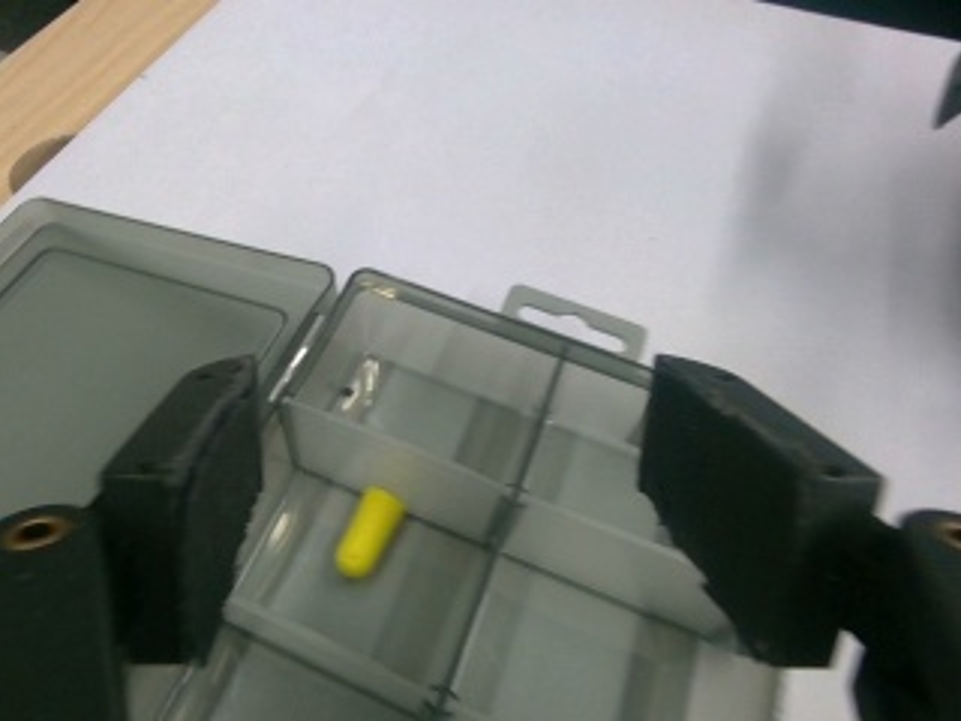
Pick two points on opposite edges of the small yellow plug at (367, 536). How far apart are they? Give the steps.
True size ≈ 2.5 cm
Endpoints: (349, 574), (389, 494)
Apparent size = sqrt((389 - 349)^2 + (574 - 494)^2) = 89 px
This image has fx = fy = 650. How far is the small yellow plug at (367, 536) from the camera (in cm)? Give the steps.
Depth = focal length * true size / apparent size = 650 * 2.5 / 89 = 18.3 cm
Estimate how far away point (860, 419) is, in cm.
22.0
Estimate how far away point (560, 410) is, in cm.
20.5
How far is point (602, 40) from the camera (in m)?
0.336
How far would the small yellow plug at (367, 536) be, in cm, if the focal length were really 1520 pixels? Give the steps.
Depth = focal length * true size / apparent size = 1520 * 2.5 / 89 = 42.7 cm
